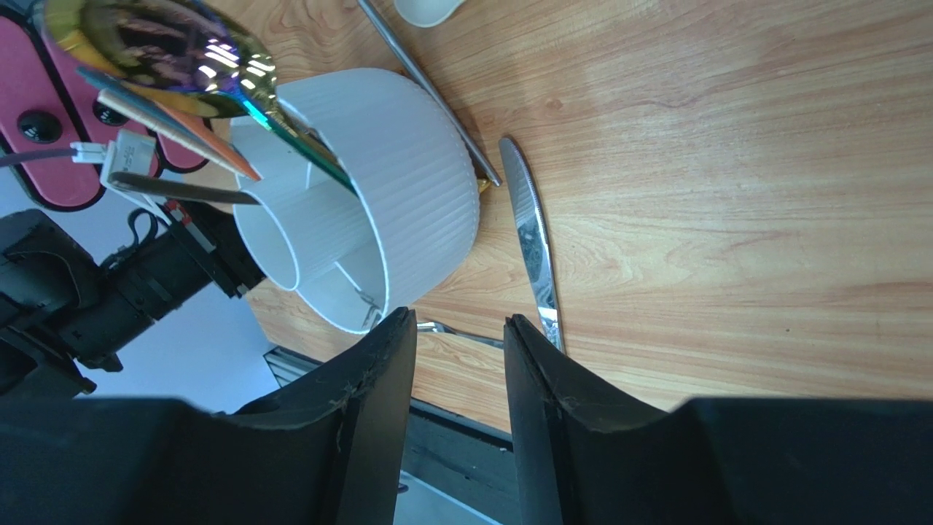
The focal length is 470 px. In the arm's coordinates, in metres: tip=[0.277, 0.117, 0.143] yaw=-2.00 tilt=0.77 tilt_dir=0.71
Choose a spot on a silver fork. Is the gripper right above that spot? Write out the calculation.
Silver fork: at (428, 327)
Where the gripper would land: (635, 185)
Gap right in the image ≈ -0.158 m
Gap up in the image ≈ -0.183 m
Image right, in the arm's axes = (cos(yaw), sin(yaw)) = (cos(-2.00), sin(-2.00)) = (-0.416, -0.909)
Image up, in the arm's axes = (-sin(yaw), cos(yaw)) = (0.909, -0.416)
Move = gap right × image right + gap up × image up = -0.158 × (-0.416, -0.909) + (-0.183) × (0.909, -0.416) = (-0.101, 0.220) m
Target = tip + move = (0.277, 0.117) + (-0.101, 0.220) = (0.176, 0.337) m
Distance to move = √((-0.101)² + 0.220²) = 0.242 m
Lined up (within 0.02 m)? 0.242 ≥ 0.02, so no
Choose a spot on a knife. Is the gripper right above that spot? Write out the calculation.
Knife: at (522, 194)
Where the gripper would land: (635, 185)
Gap right in the image ≈ -0.063 m
Gap up in the image ≈ -0.023 m
Image right, in the arm's axes = (cos(yaw), sin(yaw)) = (cos(-2.00), sin(-2.00)) = (-0.416, -0.909)
Image up, in the arm's axes = (-sin(yaw), cos(yaw)) = (0.909, -0.416)
Move = gap right × image right + gap up × image up = -0.063 × (-0.416, -0.909) + (-0.023) × (0.909, -0.416) = (0.005, 0.067) m
Target = tip + move = (0.277, 0.117) + (0.005, 0.067) = (0.282, 0.184) m
Distance to move = √(0.005² + 0.067²) = 0.067 m
Lined up (within 0.02 m)? 0.067 ≥ 0.02, so no
